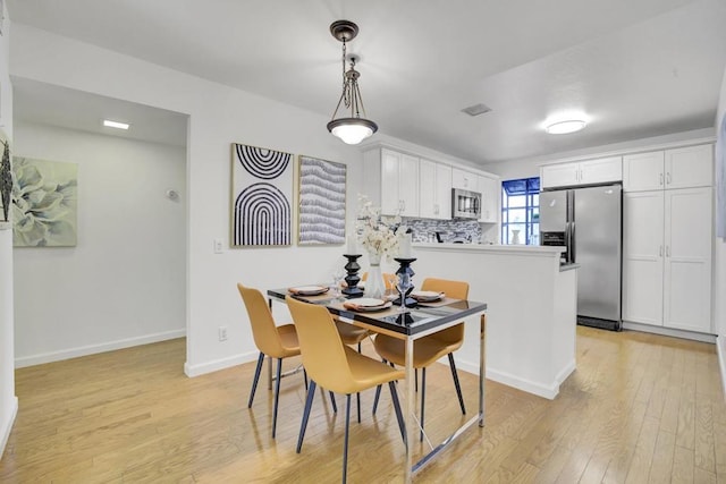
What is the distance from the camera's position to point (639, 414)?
2316mm

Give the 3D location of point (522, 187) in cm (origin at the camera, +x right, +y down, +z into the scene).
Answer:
(283, -97, 616)

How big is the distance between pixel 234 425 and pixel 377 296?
3.95ft

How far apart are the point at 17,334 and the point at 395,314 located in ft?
11.4

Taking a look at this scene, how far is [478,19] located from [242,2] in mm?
1412

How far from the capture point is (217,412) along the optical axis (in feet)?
7.68

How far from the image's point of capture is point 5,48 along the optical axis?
6.69ft

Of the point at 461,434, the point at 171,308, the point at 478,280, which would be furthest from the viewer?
the point at 171,308

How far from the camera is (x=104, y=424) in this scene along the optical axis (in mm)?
2180

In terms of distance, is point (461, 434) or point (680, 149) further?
point (680, 149)

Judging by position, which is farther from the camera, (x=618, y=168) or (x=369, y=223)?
(x=618, y=168)

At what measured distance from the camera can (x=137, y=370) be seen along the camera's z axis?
3.05 meters

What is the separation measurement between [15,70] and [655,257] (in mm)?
6321

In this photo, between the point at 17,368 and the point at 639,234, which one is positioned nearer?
the point at 17,368

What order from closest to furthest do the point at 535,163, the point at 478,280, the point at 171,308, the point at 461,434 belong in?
the point at 461,434 < the point at 478,280 < the point at 171,308 < the point at 535,163

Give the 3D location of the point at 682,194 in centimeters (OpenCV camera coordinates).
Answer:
(376, -56, 409)

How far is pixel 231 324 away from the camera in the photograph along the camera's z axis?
3.21m

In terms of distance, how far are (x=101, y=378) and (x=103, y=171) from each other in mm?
1990

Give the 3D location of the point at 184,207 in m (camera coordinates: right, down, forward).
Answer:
(-2.07, -0.39, 4.02)

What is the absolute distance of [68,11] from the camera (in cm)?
211

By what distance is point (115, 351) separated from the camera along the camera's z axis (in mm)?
3494

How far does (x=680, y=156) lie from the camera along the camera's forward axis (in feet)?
13.5

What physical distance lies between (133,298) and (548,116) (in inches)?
195
